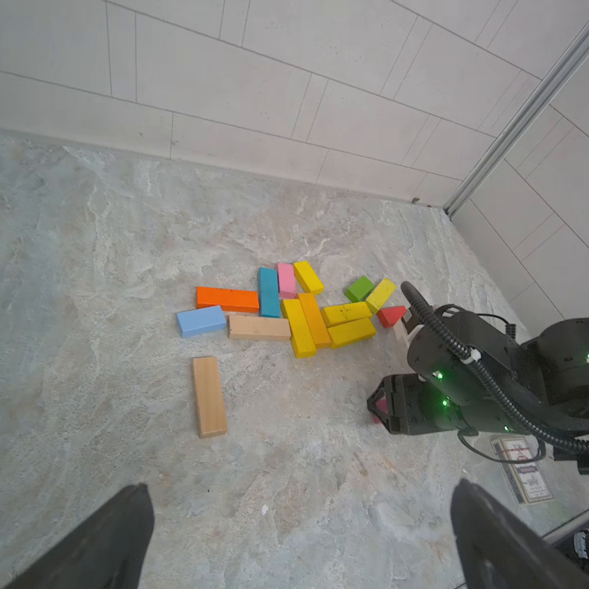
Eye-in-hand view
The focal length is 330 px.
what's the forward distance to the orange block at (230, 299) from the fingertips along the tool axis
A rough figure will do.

356 mm or so.

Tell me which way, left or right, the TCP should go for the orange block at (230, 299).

Left, judging by the image.

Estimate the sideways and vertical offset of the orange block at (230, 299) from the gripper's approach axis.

To center the orange block at (230, 299) on the tool axis, the gripper moves 103 mm left and 110 mm down.

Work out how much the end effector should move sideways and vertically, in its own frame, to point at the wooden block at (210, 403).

In the tool frame, pointing the fingers straight at the wooden block at (210, 403) calls for a shift of 104 mm left and 168 mm down.

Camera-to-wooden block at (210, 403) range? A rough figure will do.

371 mm from the camera.

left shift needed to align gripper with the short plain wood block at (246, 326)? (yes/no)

Yes.

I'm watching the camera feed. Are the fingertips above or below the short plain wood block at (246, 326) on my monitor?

The fingertips appear below the short plain wood block at (246, 326) in the image.

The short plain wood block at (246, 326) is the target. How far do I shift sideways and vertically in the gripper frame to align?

Move the gripper 78 mm left and 134 mm down.

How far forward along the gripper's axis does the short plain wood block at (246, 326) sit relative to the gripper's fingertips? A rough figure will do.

Close to 328 mm.

